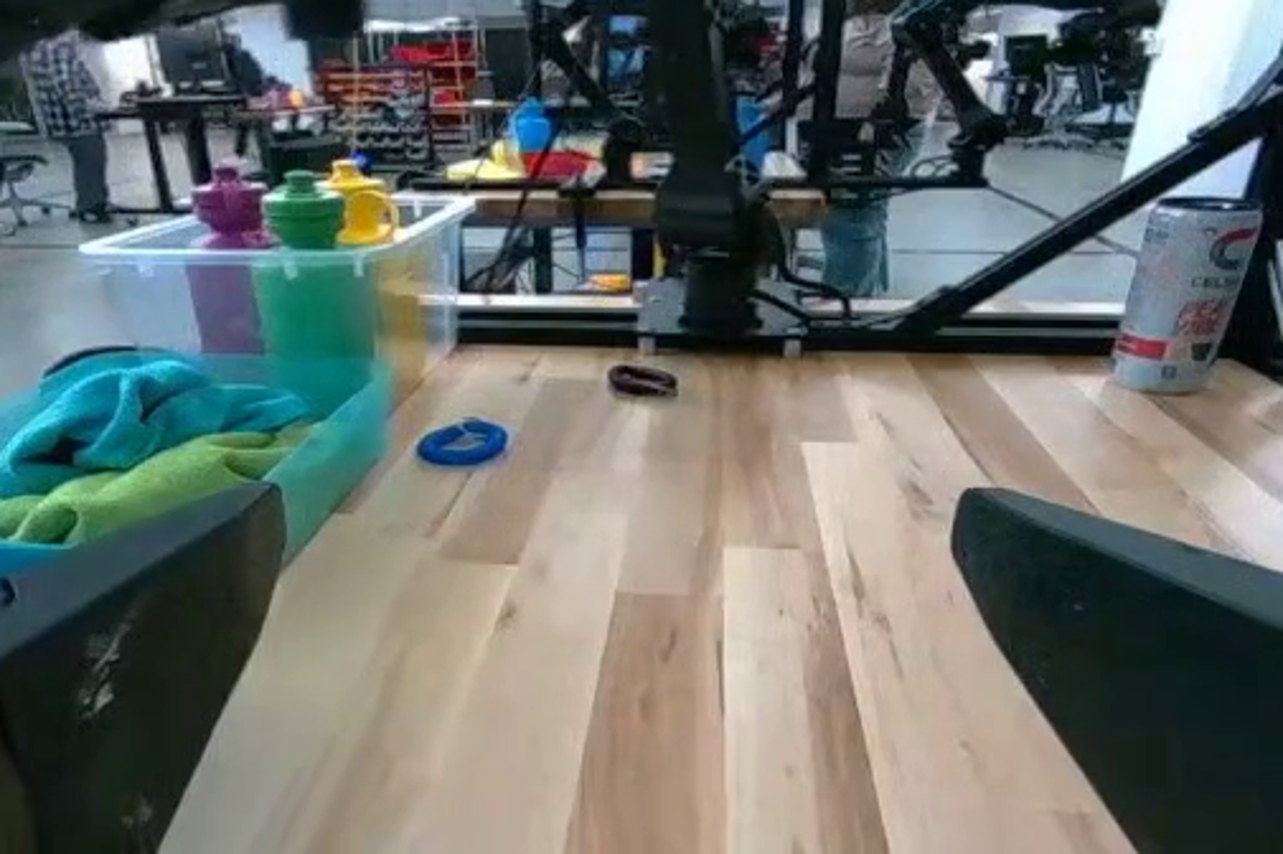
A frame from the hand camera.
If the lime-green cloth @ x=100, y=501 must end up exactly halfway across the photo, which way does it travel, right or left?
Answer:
right
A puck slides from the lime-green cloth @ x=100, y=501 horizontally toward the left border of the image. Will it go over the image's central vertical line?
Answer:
no
